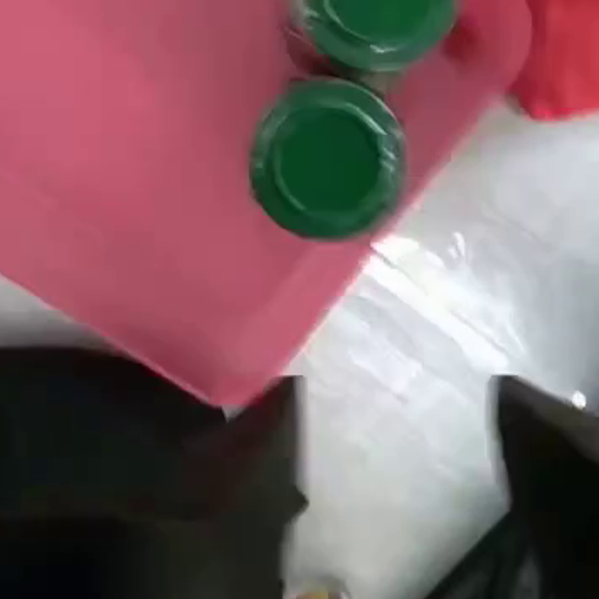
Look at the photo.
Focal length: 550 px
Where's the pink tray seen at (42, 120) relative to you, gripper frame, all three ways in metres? In the end effector's own frame, reaching the pink tray takes a move of 0.147 m left, 0.047 m up and 0.160 m forward.
